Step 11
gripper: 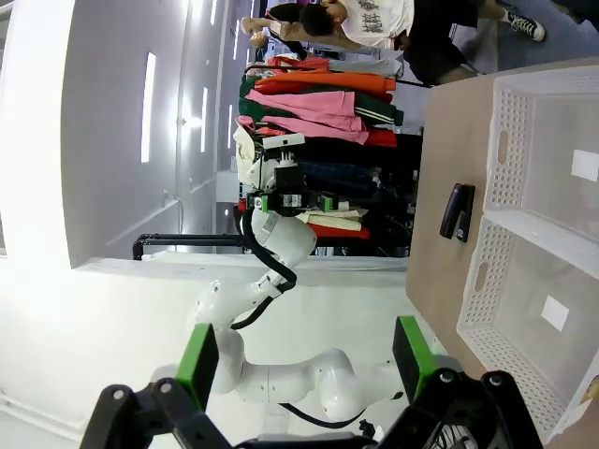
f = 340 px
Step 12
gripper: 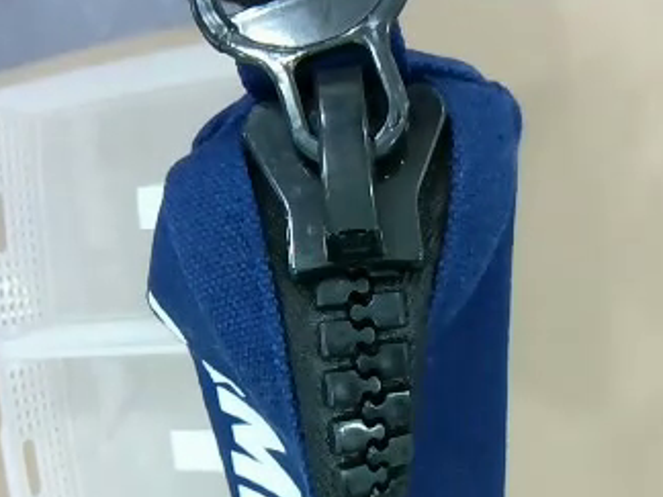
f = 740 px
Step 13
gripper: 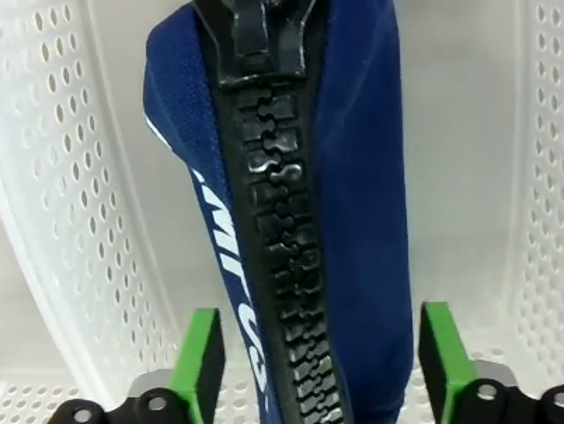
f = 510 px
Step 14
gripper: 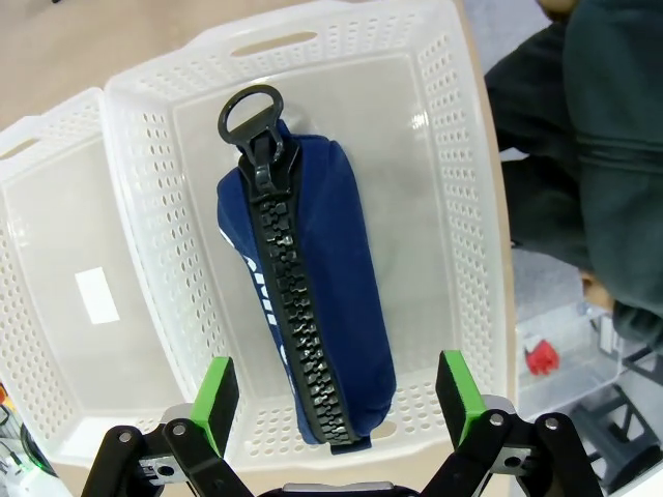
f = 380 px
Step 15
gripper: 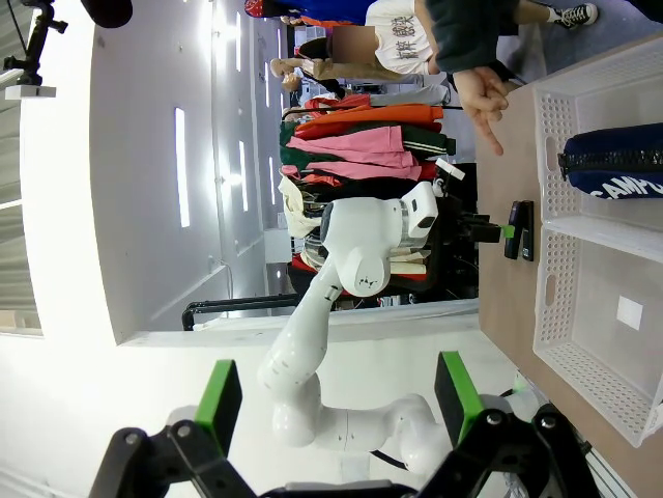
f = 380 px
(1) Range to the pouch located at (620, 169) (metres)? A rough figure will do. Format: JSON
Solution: {"result_m": 0.30}
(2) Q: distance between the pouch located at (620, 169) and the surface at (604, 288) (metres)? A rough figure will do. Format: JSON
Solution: {"result_m": 0.22}
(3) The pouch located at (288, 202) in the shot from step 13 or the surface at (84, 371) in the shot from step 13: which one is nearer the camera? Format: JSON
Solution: {"result": "pouch located at (288, 202) in the shot from step 13"}
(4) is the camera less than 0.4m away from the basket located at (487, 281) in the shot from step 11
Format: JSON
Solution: {"result": false}
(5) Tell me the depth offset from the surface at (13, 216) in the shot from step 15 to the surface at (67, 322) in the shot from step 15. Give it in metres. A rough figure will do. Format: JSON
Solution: {"result_m": -0.33}
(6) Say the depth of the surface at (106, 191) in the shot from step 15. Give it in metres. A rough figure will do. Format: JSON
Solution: {"result_m": 1.90}
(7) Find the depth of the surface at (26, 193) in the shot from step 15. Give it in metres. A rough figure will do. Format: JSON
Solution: {"result_m": 1.69}
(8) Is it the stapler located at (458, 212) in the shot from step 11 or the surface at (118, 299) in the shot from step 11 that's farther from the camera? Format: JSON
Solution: {"result": "surface at (118, 299) in the shot from step 11"}
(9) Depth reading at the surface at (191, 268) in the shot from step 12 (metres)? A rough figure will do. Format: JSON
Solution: {"result_m": 0.12}
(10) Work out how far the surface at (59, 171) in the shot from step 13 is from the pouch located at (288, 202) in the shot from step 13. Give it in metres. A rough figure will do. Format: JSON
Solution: {"result_m": 0.10}
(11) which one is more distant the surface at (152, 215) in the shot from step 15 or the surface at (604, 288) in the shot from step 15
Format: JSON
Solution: {"result": "surface at (152, 215) in the shot from step 15"}
